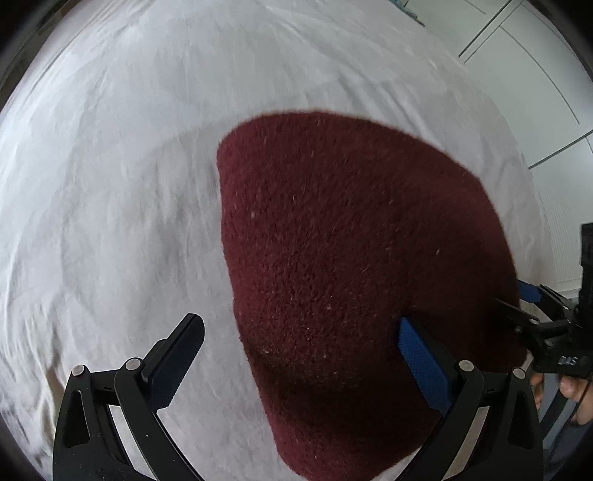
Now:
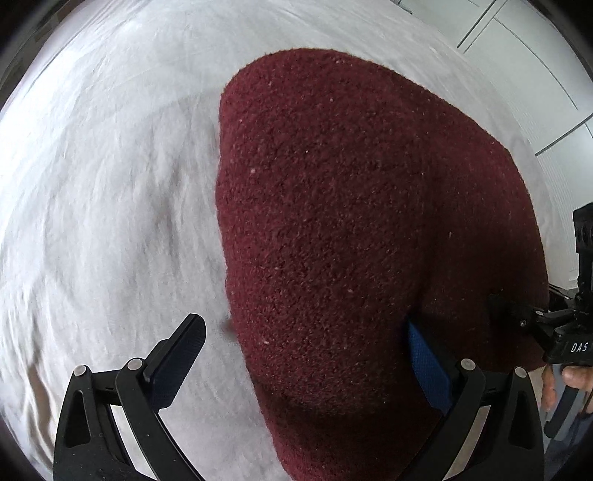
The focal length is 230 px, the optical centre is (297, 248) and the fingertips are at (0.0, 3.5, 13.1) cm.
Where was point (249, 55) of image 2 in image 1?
[247, 83]
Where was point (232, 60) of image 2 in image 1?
[230, 88]
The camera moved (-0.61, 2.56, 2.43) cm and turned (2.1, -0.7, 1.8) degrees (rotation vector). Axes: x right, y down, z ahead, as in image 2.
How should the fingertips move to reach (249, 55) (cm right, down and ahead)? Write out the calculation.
In image 1: (247, 83)
Lens distortion: too large to triangulate
Estimated depth ≈ 14.5 cm
Right of the camera ≈ -4.2 cm
Down from the camera ≈ -16.9 cm
From the fingertips = (right, down, depth) − fingertips = (-4.2, -16.9, 14.5) − (0.0, 3.5, 13.1) = (-4.2, -20.4, 1.4) cm
If I closed now, would that point be between the fingertips? no
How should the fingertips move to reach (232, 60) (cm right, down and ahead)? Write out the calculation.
In image 1: (230, 88)
Lens distortion: too large to triangulate
Estimated depth ≈ 13.8 cm
Right of the camera ≈ -5.5 cm
Down from the camera ≈ -15.8 cm
From the fingertips = (right, down, depth) − fingertips = (-5.5, -15.8, 13.8) − (0.0, 3.5, 13.1) = (-5.5, -19.3, 0.7) cm
If I closed now, would that point be between the fingertips? no
